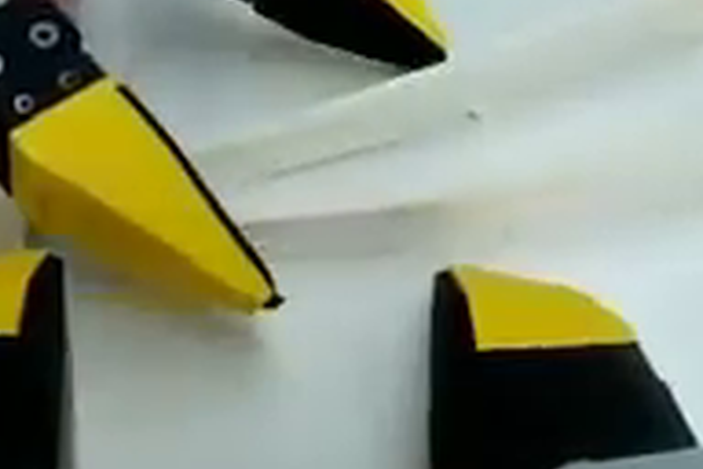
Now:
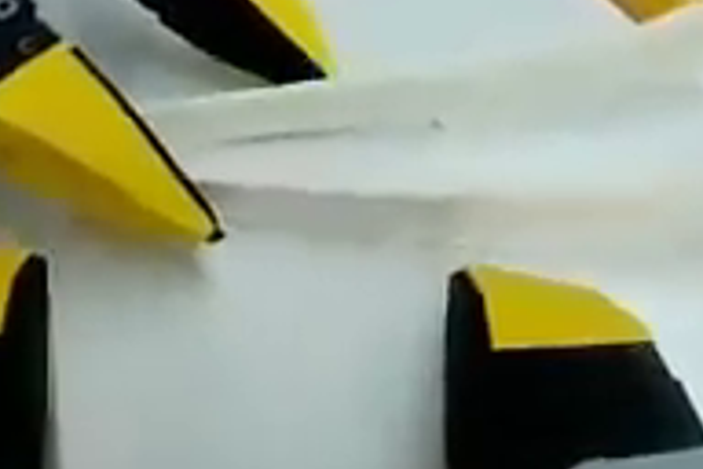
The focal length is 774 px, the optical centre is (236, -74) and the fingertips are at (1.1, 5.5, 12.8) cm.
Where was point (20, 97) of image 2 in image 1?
[56, 137]
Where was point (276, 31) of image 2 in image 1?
[385, 5]
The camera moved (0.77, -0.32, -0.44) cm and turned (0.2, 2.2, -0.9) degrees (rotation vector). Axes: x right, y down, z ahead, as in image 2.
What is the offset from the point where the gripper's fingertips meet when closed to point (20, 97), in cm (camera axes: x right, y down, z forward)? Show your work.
Same point in image 1: (56, 137)
Lens distortion: too large to triangulate
Depth ≈ 13.5 cm
Right of the camera ≈ -3.9 cm
Down from the camera ≈ 3.1 cm
From the fingertips = (right, down, depth) - fingertips = (-3.9, 3.1, 13.5) - (1.1, 5.5, 12.8) = (-5.0, -2.4, 0.7) cm
Is that point where the fingertips would close? no
